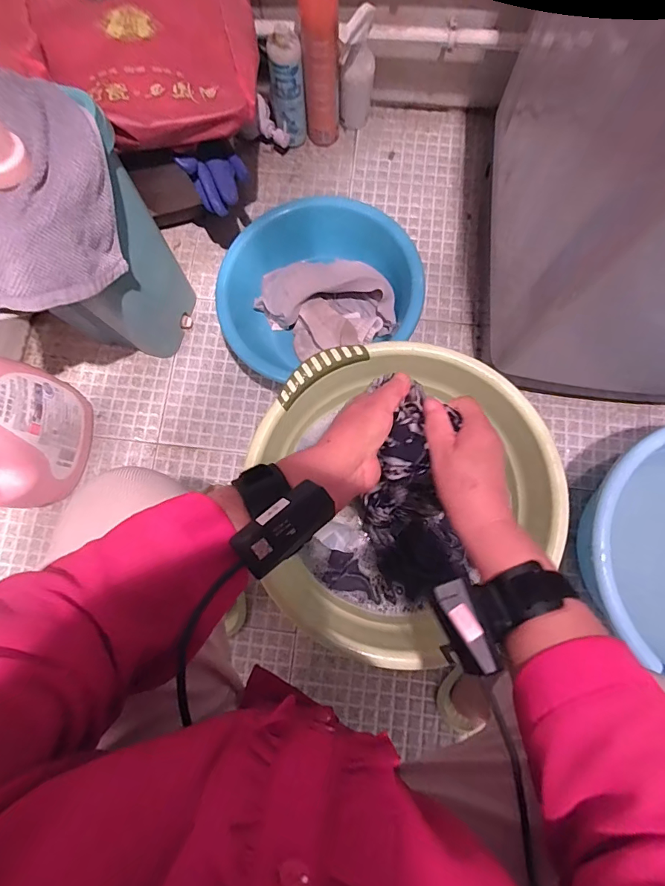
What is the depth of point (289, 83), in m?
0.78
